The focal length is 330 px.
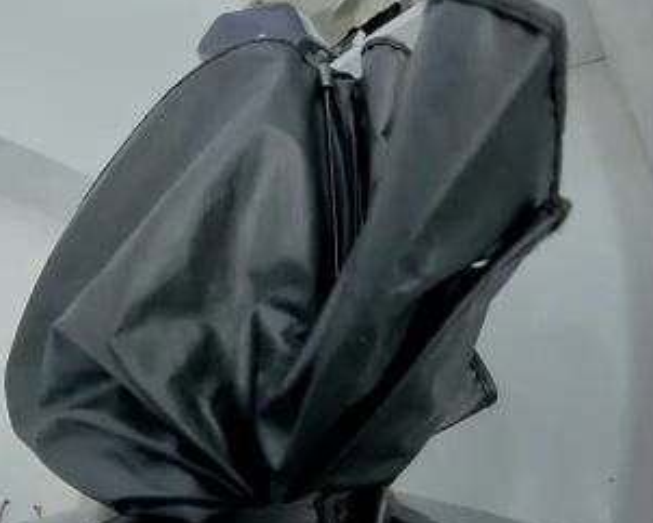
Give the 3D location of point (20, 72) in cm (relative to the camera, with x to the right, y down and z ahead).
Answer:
(-71.0, -51.4, 56.6)

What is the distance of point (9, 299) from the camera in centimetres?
48.9

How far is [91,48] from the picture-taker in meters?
0.709

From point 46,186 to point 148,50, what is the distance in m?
0.595

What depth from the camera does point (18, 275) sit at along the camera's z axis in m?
0.512

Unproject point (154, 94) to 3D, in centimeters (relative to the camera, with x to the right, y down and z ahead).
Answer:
(-46.2, -49.5, 82.6)

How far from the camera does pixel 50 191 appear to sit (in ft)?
1.647

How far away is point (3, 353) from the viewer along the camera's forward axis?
0.455 metres

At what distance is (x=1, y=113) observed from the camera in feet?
1.736

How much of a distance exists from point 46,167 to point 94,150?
0.943 feet

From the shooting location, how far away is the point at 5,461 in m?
0.390

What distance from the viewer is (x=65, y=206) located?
1.809ft

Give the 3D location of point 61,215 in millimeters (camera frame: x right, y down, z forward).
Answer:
(-568, -128, 586)

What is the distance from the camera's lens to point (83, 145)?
66.3 centimetres
